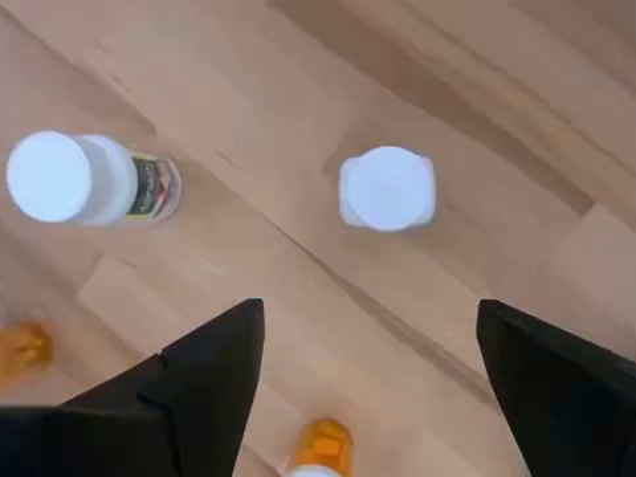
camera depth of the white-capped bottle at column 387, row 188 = 20cm.
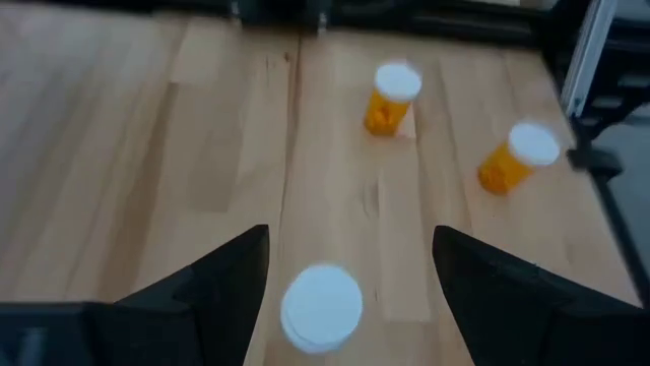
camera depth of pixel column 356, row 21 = 43cm.
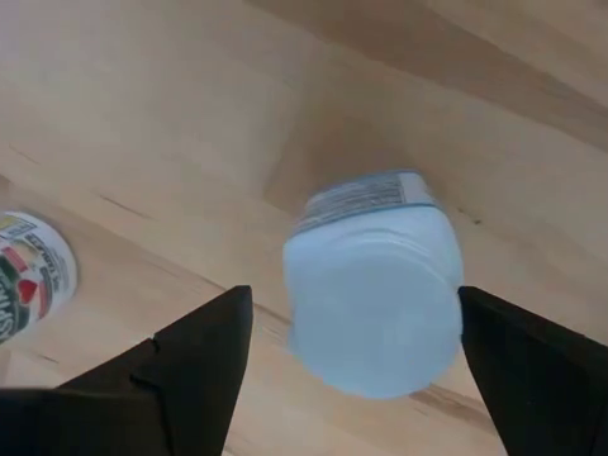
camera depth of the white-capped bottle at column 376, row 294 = 9cm.
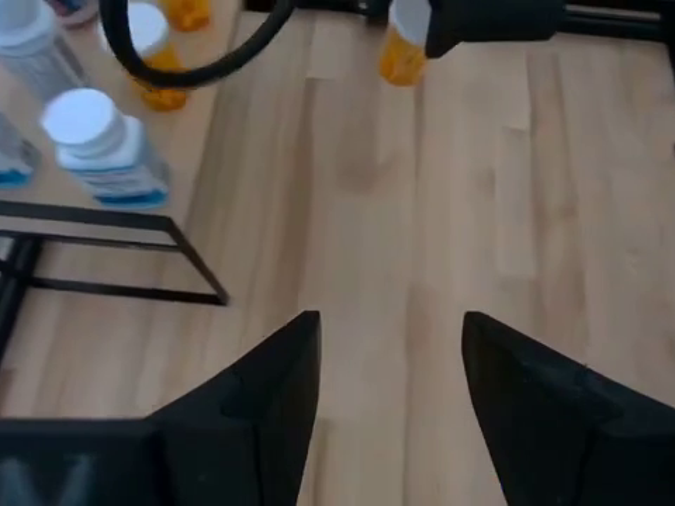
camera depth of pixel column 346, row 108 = 55cm.
